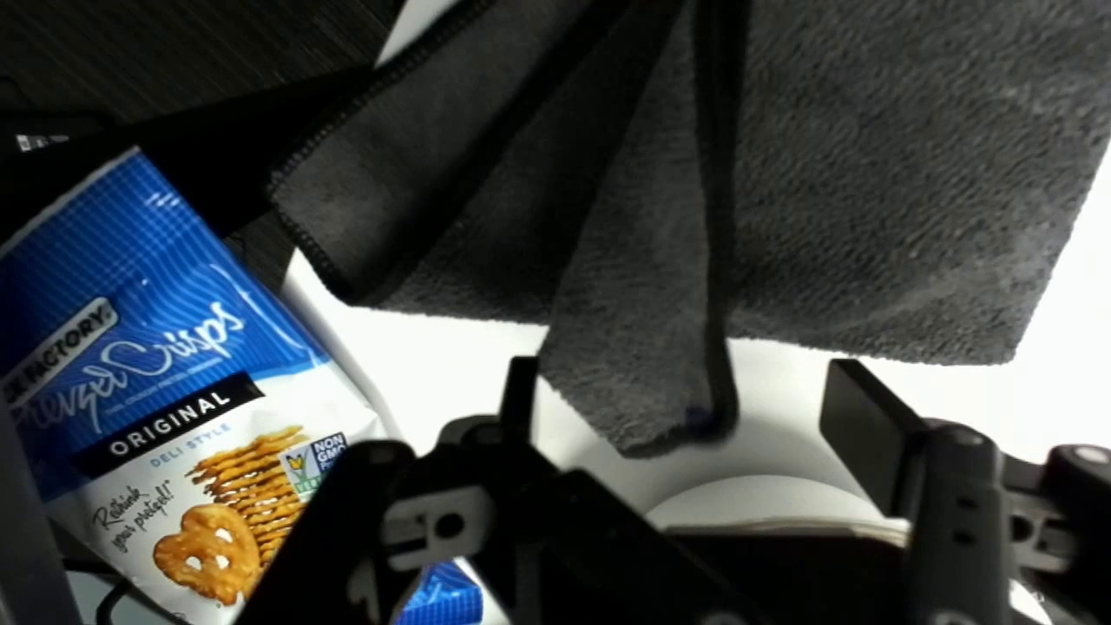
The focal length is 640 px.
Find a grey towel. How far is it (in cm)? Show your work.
Pixel: (661, 174)
Edge pixels: (289, 227), (1070, 227)
Size in pixels = 1070 − 289 = 781 px
Physical size ≈ 20.0 cm
Depth = focal length × physical size / size in pixels = 640 × 20.0 / 781 = 16.4 cm
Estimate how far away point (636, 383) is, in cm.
16.4
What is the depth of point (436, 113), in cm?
16.6
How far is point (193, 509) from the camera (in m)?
0.216
